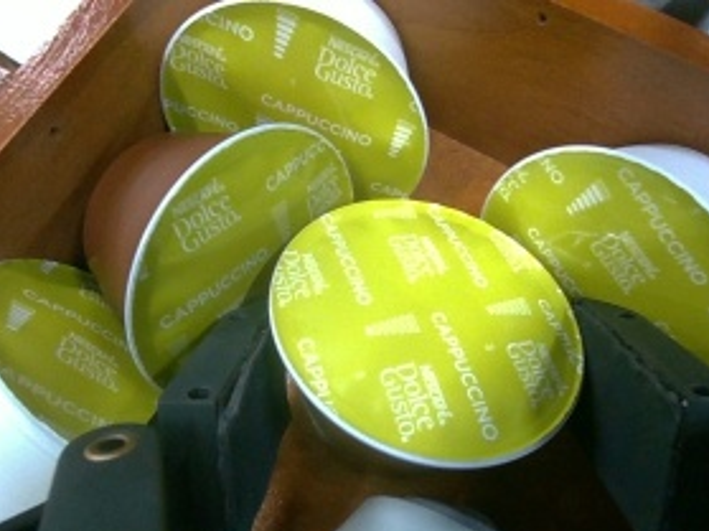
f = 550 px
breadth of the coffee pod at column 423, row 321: 46 millimeters
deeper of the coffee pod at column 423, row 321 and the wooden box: the wooden box
